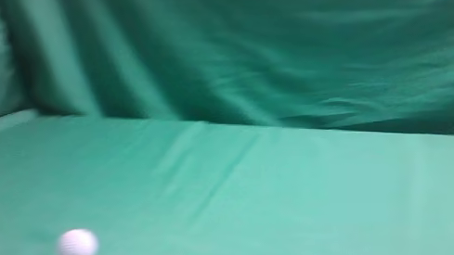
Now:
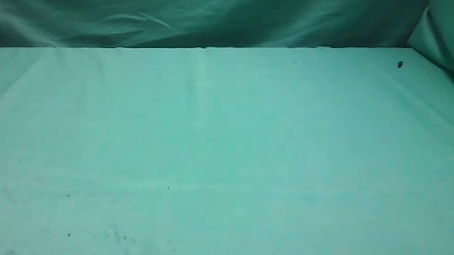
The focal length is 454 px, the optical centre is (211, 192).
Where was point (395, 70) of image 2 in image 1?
out of view
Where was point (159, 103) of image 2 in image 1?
[373, 195]
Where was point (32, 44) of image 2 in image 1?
[253, 120]
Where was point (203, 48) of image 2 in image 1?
[422, 134]
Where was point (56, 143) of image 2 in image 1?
[276, 229]
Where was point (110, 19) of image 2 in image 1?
[327, 103]
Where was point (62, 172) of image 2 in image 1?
out of view
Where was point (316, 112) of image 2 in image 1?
out of view
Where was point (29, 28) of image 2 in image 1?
[252, 107]
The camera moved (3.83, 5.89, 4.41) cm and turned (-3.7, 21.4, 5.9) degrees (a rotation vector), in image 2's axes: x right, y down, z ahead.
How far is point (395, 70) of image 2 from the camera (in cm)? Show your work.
In image 1: out of view, so can't triangulate
Depth ≈ 54.1 cm
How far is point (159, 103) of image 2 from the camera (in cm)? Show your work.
In image 1: (373, 195)
Lens distortion: small
Corrected for the turn = (373, 195) rotated by (3.7, -21.4, -5.9) degrees = (195, 159)
Shift in y = 159 − 103 = 56 px
Pixels from centre = 159 − 192 = -33 px
Depth = (focal length × move down − pixels from centre × move ahead) ÷ shift = (454 × 5.89 − (-33) × 4.41) ÷ 56 = (2674.06 − (-145.53)) ÷ 56 = 2819.59 ÷ 56 = 50.3 cm
